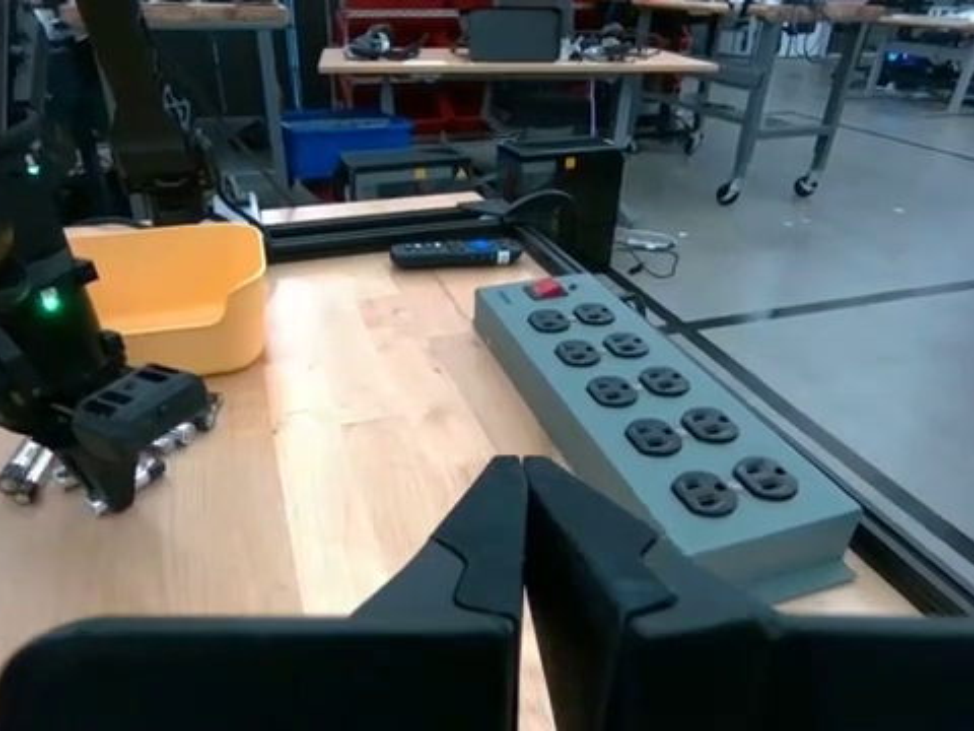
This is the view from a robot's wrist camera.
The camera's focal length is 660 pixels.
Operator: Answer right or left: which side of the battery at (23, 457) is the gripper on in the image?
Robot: right
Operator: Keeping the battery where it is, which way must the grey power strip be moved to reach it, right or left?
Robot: left
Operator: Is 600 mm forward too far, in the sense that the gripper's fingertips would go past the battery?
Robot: yes
